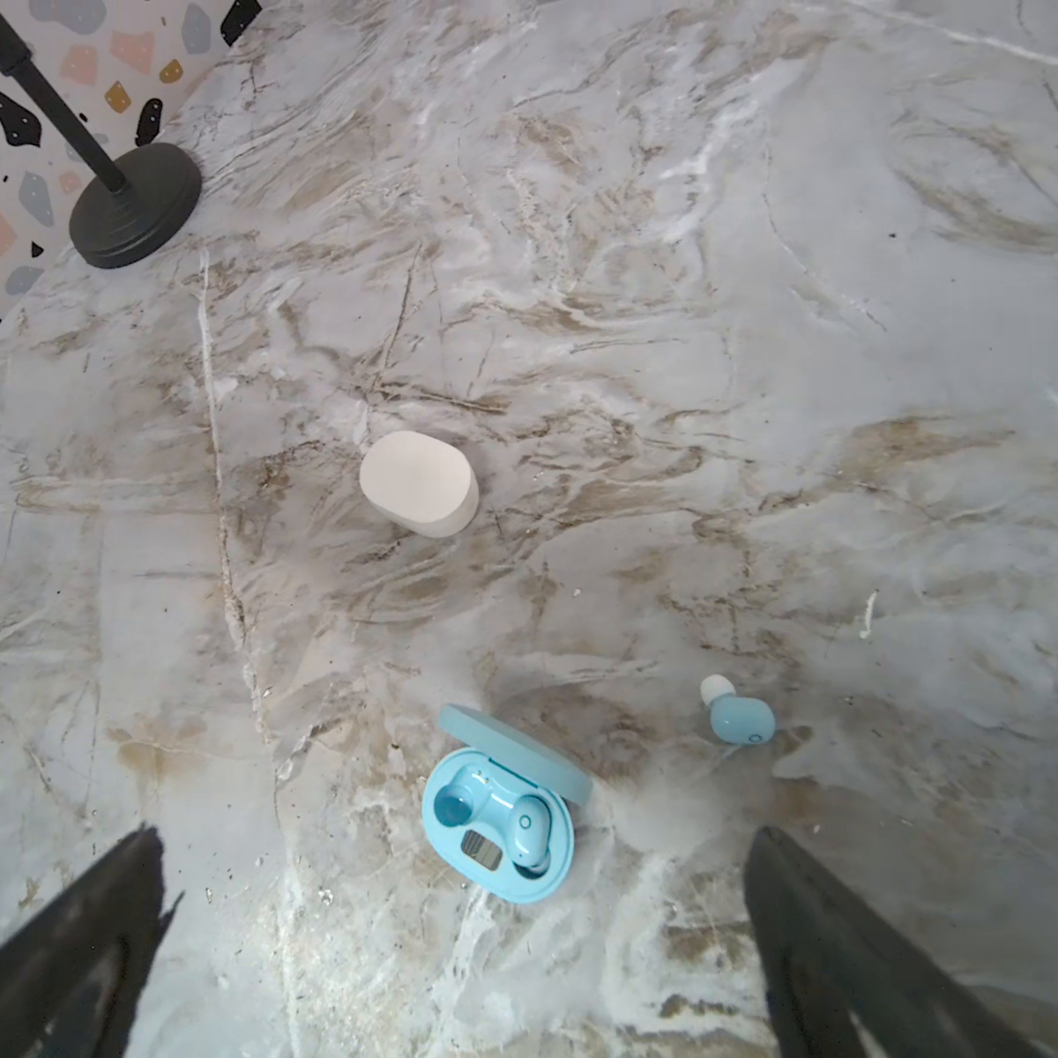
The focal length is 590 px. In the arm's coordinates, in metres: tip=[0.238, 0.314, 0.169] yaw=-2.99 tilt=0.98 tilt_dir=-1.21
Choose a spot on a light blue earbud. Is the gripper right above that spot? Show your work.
Light blue earbud: pixel (741, 718)
Spot straight below the gripper: (568, 862)
Gap right in the picture ≈ 0.065 m
Gap up in the picture ≈ 0.045 m
Picture right, in the arm's axes = (cos(yaw), sin(yaw)) = (cos(-2.99), sin(-2.99)) = (-0.989, -0.151)
Picture up, in the arm's axes = (-sin(yaw), cos(yaw)) = (0.151, -0.989)
Move = gap right × picture right + gap up × picture up = 0.065 × (-0.989, -0.151) + 0.045 × (0.151, -0.989) = (-0.057, -0.054) m
Goal = tip + move = (0.238, 0.314) + (-0.057, -0.054) = (0.181, 0.260) m
Length of the move = √((-0.057)² + (-0.054)²) = 0.079 m
Lined up (within 0.02 m)? 0.079 ≥ 0.02, so no
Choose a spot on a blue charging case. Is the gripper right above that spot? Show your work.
Blue charging case: pixel (482, 817)
Spot straight below the gripper: (568, 862)
Gap right in the picture ≈ -0.030 m
Gap up in the picture ≈ 0.014 m
Picture right, in the arm's axes = (cos(yaw), sin(yaw)) = (cos(-2.99), sin(-2.99)) = (-0.989, -0.151)
Picture up, in the arm's axes = (-sin(yaw), cos(yaw)) = (0.151, -0.989)
Move = gap right × picture right + gap up × picture up = -0.030 × (-0.989, -0.151) + 0.014 × (0.151, -0.989) = (0.032, -0.009) m
Goal = tip + move = (0.238, 0.314) + (0.032, -0.009) = (0.270, 0.305) m
Length of the move = √(0.032² + (-0.009)²) = 0.033 m
Lined up (within 0.02 m)? 0.033 ≥ 0.02, so no
